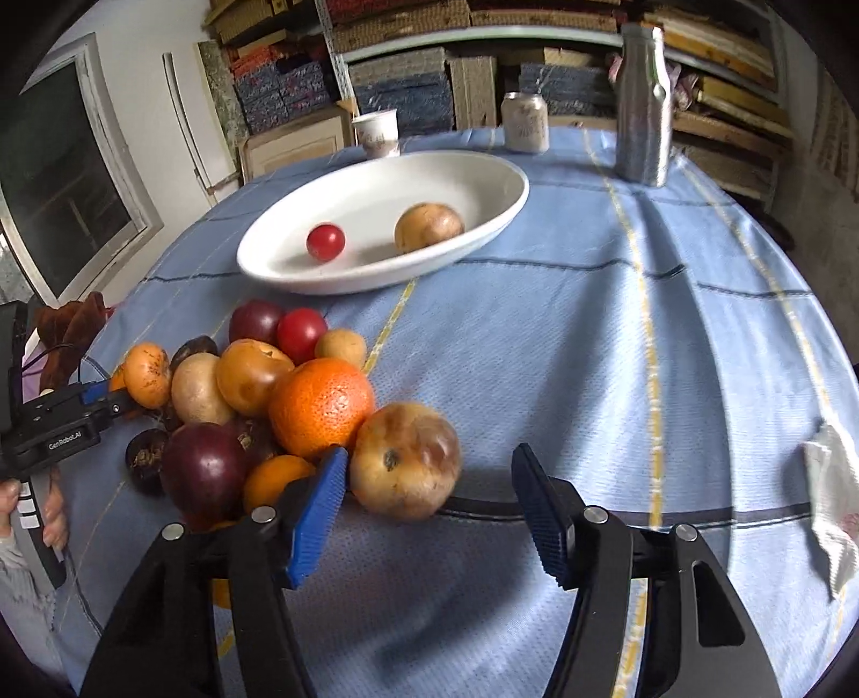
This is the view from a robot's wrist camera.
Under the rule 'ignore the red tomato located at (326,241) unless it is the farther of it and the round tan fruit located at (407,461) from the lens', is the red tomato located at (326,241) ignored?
No.
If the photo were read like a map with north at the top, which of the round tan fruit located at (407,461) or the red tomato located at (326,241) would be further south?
The round tan fruit.
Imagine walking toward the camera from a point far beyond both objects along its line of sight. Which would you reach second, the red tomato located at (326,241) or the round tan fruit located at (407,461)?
The round tan fruit.
